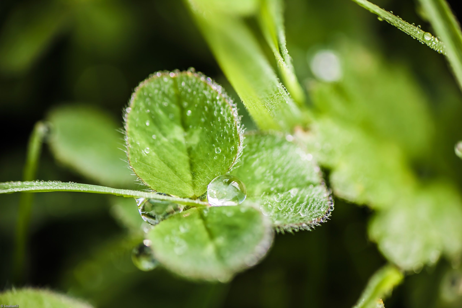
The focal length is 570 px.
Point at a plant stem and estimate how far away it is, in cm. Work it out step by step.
Location: (26, 198)
Edges: (15, 278), (38, 122)
Apparent size = √((38 - 15)² + (278 - 122)²) = 158 px
Real size ≈ 1.5 cm
Distance from the camera = focal length · real size / apparent size = 570 · 1.5 / 158 = 5.4 cm
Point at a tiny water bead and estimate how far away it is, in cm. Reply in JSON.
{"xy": [157, 209], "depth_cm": 4.3}
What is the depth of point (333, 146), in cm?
5.6
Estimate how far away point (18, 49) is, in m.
0.070
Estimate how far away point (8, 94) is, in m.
0.072
